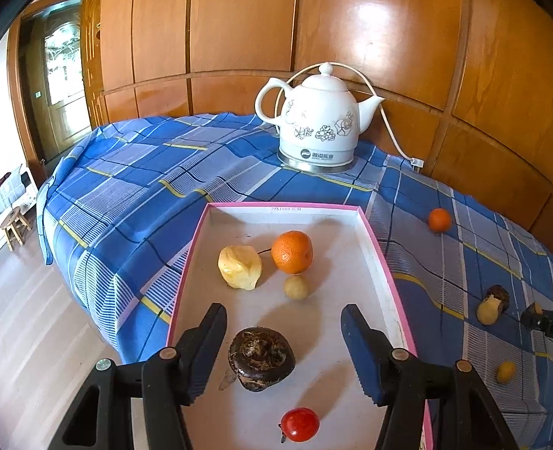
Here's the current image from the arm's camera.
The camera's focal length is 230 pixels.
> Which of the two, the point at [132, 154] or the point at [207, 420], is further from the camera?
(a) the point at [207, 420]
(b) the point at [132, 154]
(b) the point at [132, 154]
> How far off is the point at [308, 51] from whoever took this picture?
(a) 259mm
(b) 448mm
(b) 448mm
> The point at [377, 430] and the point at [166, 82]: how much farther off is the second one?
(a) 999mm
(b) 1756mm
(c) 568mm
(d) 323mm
(c) 568mm
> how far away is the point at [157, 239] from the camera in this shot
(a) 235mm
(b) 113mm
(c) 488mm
(a) 235mm
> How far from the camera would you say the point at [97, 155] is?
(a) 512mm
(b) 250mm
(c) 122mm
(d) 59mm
(a) 512mm
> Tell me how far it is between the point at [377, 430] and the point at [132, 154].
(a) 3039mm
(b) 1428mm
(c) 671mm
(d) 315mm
(c) 671mm
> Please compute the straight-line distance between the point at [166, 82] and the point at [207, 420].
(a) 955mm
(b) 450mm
(a) 955mm
